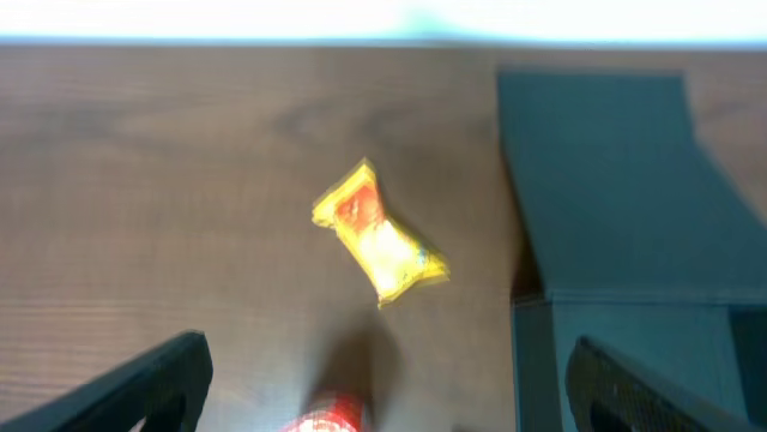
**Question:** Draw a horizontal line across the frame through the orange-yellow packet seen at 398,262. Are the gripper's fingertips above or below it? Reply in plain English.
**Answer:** The gripper's fingertips appear below the orange-yellow packet seen at 398,262 in the frame.

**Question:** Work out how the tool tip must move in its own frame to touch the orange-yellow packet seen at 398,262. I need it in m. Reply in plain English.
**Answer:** In the end effector's own frame, reaching the orange-yellow packet seen at 398,262 takes a move of 0.010 m right, 0.107 m down and 0.208 m forward.

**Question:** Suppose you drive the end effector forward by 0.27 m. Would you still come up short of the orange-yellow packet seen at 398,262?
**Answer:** no

